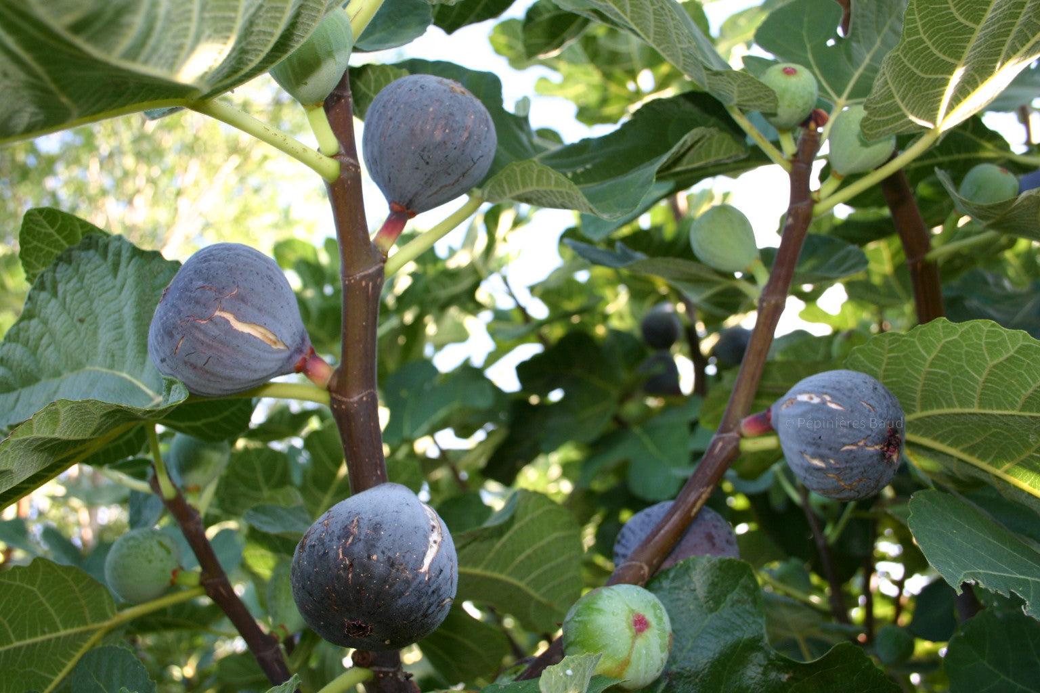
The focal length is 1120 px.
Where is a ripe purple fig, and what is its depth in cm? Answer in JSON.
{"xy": [376, 570], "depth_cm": 31.6}
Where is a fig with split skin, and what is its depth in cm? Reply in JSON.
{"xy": [229, 324], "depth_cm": 34.5}
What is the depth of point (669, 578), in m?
0.414
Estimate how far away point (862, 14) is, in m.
0.480
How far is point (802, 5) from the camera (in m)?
0.497
